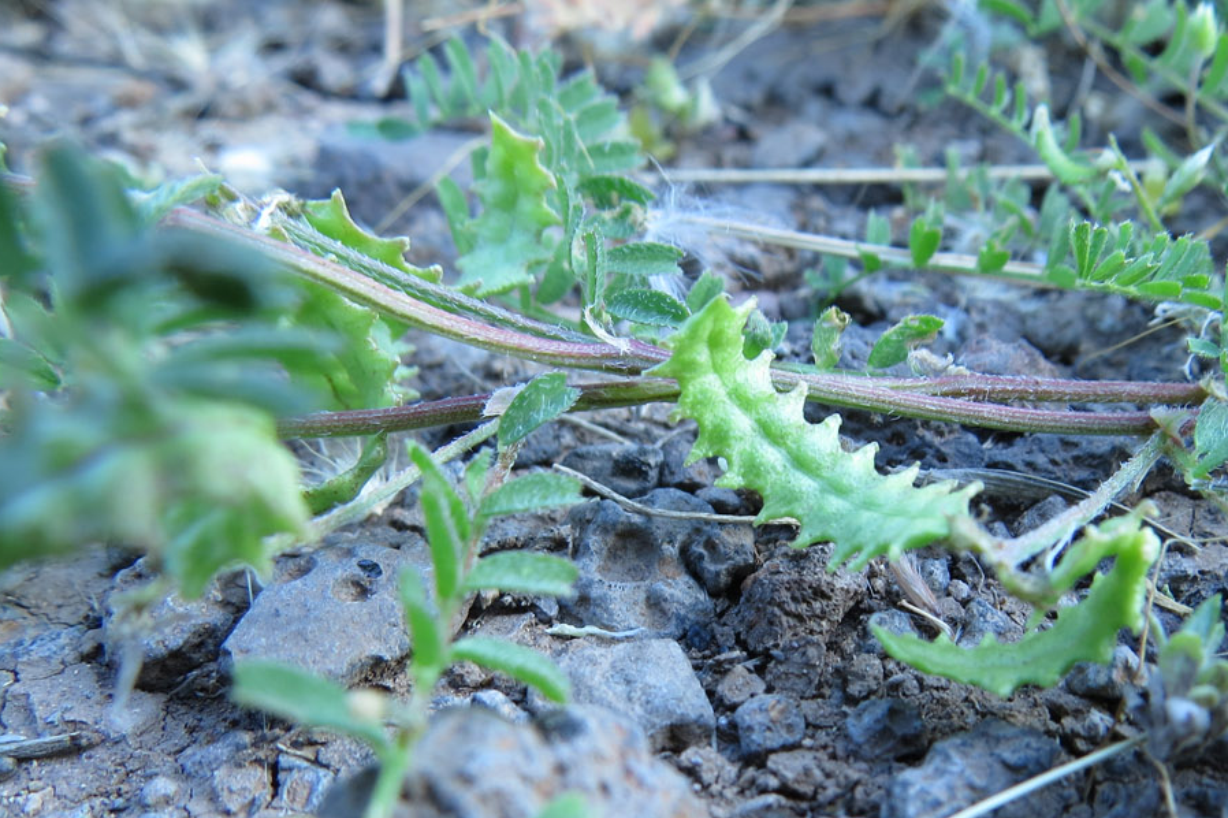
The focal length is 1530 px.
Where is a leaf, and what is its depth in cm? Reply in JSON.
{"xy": [796, 449], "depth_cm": 16.3}
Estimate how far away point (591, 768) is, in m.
0.130
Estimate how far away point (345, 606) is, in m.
0.168
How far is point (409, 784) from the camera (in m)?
0.124
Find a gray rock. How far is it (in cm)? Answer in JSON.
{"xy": [524, 780], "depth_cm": 12.5}
